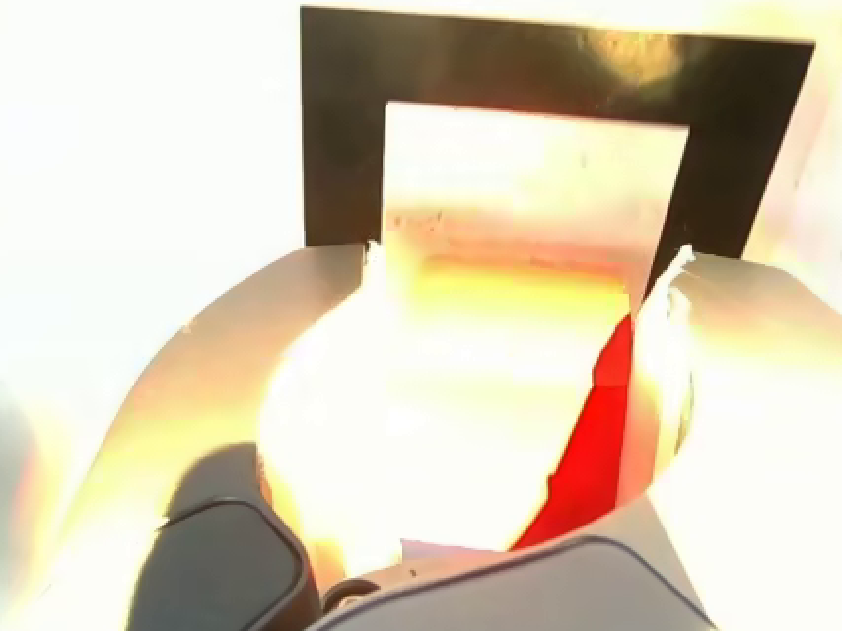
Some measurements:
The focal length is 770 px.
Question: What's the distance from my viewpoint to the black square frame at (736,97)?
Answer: 148 mm

